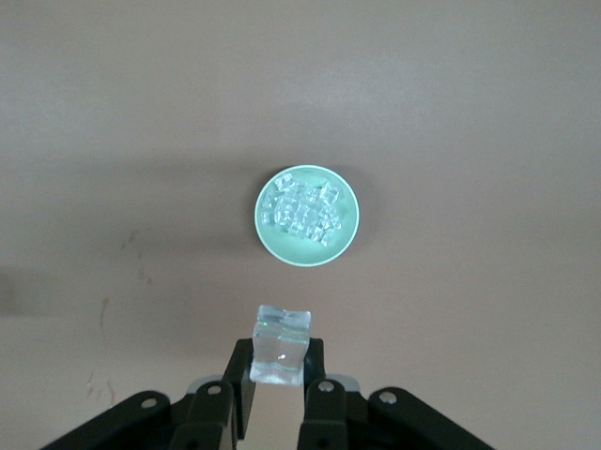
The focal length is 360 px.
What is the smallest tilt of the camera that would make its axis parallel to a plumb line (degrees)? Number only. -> 15
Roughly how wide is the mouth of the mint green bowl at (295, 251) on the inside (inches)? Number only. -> 5.1
